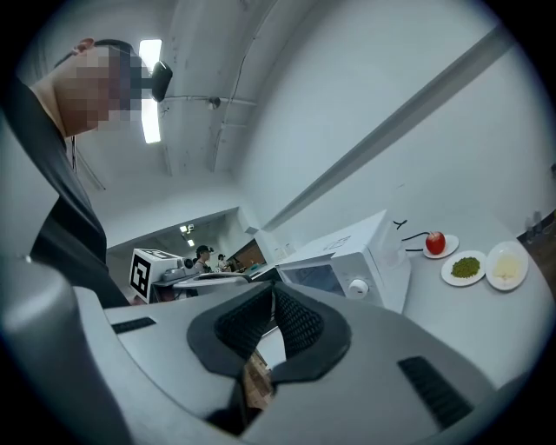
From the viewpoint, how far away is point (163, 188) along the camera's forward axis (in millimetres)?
2169

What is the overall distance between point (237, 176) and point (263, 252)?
72.80 inches

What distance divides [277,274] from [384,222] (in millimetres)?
460

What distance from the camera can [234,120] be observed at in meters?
1.865

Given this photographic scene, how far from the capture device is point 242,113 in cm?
179.9

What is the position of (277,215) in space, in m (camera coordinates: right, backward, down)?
(0.012, -2.270, -0.062)

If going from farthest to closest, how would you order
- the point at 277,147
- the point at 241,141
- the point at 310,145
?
the point at 241,141
the point at 277,147
the point at 310,145

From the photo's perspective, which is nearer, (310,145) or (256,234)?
(310,145)

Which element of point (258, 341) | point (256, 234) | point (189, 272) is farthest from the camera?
point (256, 234)

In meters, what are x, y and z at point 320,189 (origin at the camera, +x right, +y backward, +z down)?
(0.537, -1.561, -0.368)

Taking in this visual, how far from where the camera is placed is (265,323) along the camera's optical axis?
0.092 m

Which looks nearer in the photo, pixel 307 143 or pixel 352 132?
pixel 352 132

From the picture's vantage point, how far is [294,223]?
83.64 inches

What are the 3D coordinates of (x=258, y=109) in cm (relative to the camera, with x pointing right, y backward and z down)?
(-28.6, -167.6, -172.0)

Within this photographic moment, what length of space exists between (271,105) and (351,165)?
53.09 inches

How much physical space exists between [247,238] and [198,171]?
2138 millimetres

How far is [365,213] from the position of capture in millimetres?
1208

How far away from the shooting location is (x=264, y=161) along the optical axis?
199.8cm

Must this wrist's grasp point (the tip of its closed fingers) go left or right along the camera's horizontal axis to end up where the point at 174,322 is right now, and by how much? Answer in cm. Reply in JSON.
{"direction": "left", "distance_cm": 3.9}

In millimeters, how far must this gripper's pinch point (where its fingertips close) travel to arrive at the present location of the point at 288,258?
494

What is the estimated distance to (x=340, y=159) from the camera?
1.126 metres

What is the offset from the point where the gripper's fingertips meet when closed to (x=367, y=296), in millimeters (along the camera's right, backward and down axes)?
(200, -115, 111)

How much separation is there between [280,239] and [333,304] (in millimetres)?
2572

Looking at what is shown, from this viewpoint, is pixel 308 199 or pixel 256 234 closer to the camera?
pixel 308 199

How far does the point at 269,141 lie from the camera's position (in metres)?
1.748

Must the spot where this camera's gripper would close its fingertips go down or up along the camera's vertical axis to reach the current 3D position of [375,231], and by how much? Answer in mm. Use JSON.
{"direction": "up", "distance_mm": 24}

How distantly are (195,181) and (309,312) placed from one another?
10.594ft
